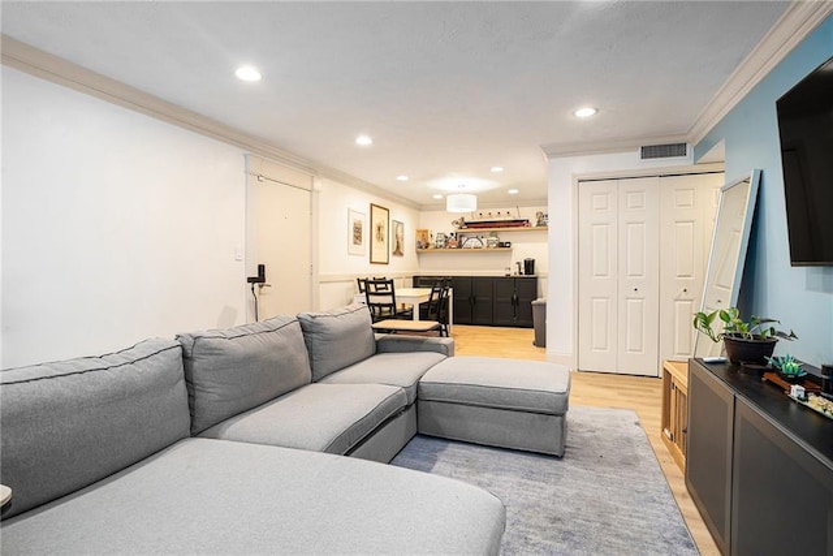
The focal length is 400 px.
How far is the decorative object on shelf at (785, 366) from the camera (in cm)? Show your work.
Endpoints: (772, 356), (803, 378)
True size ≈ 15.7 cm
Size in pixels = √((803 - 772)² + (378 - 356)²) = 38 px
Depth = focal length · true size / size in pixels = 400 · 15.7 / 38 = 165.3 cm
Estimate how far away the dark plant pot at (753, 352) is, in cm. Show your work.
Endpoints: (722, 339), (777, 342)
True size ≈ 25.2 cm
Size in pixels = √((777 - 722)² + (342 - 339)²) = 55 px
Depth = focal length · true size / size in pixels = 400 · 25.2 / 55 = 183.3 cm
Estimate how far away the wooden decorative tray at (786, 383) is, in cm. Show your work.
Endpoints: (761, 378), (820, 390)
True size ≈ 23.4 cm
Size in pixels = √((820 - 761)² + (390 - 378)²) = 60 px
Depth = focal length · true size / size in pixels = 400 · 23.4 / 60 = 156.0 cm
